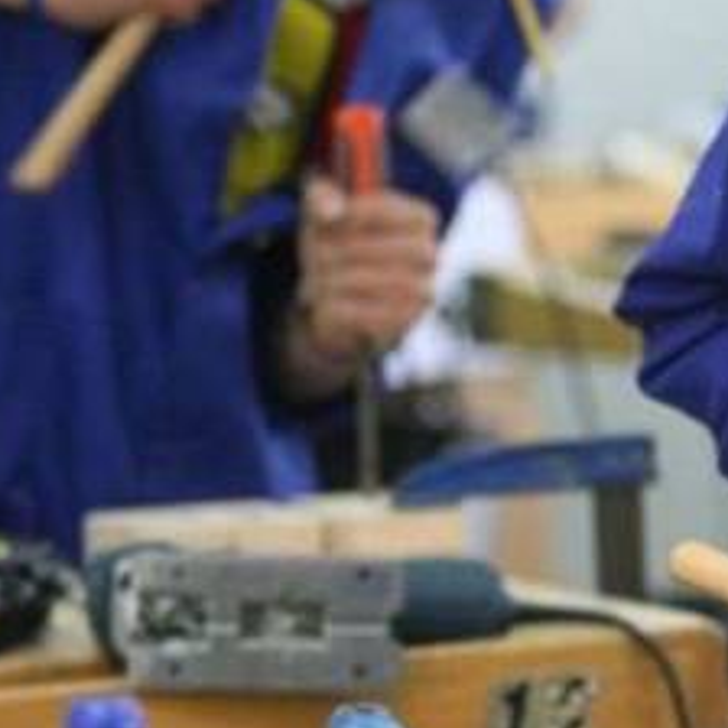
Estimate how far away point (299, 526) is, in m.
3.905
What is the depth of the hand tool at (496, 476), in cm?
403.3
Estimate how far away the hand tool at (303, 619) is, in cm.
360.5
